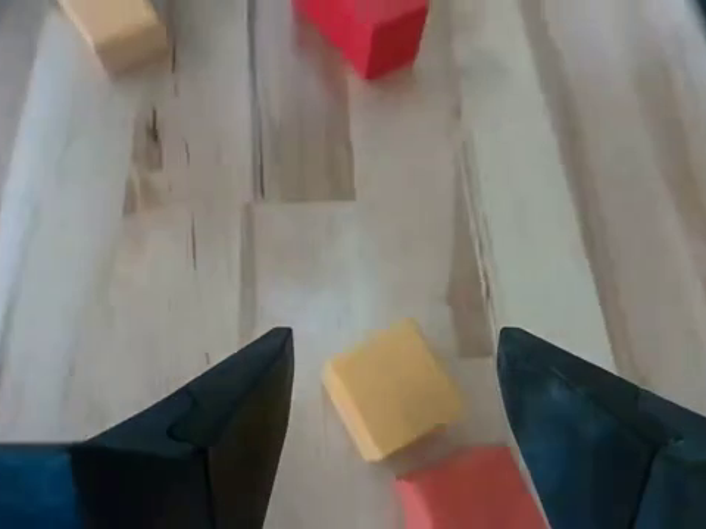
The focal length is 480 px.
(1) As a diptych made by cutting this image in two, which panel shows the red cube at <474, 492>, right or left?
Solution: right
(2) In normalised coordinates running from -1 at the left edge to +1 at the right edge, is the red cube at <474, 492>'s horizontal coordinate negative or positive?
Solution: positive
